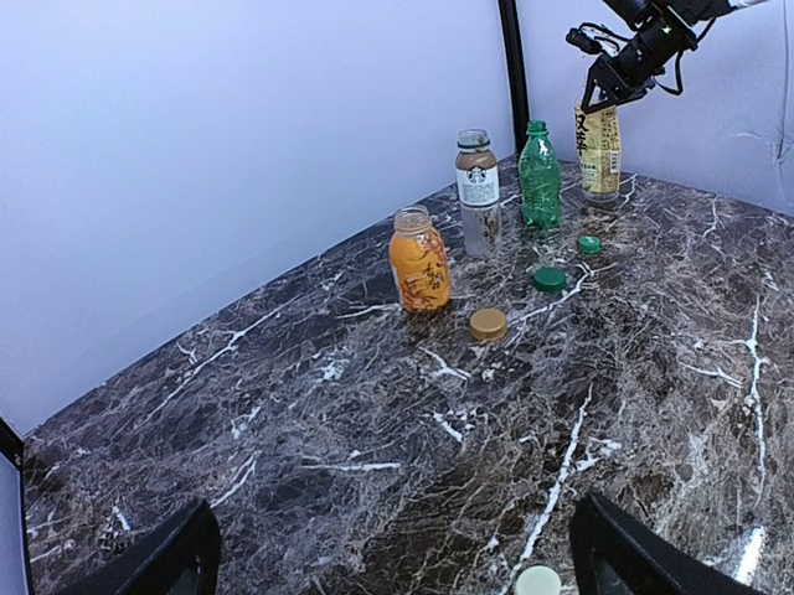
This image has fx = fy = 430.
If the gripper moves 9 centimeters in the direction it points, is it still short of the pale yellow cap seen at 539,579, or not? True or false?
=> False.
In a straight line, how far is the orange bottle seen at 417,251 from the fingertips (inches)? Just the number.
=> 14.5
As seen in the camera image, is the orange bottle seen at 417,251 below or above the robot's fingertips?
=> Above.
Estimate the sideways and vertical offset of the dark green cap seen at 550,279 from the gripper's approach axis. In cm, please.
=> right 19.0, then down 8.7
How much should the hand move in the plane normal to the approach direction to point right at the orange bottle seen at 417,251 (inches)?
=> right 1.1, then down 1.9
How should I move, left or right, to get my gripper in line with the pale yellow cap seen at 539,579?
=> right
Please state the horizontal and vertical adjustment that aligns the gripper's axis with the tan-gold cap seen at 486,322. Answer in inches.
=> right 4.0, then down 4.5
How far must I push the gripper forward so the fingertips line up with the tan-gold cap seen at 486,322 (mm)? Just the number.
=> 327
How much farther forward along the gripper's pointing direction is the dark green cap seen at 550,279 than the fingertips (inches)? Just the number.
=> 15.3
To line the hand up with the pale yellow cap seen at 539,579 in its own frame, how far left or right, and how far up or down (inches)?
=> right 3.7, then down 6.4
